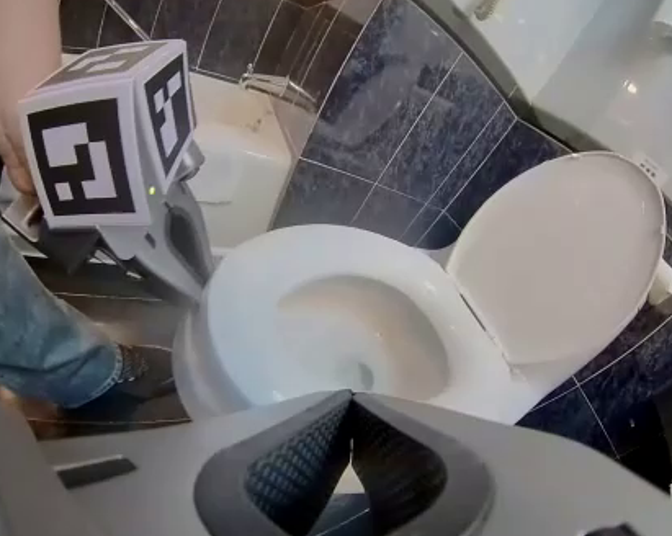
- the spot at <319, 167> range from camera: 58 cm
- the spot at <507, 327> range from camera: 40 cm
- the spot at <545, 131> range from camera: 53 cm
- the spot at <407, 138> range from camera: 58 cm
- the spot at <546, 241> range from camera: 38 cm
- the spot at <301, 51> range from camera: 66 cm
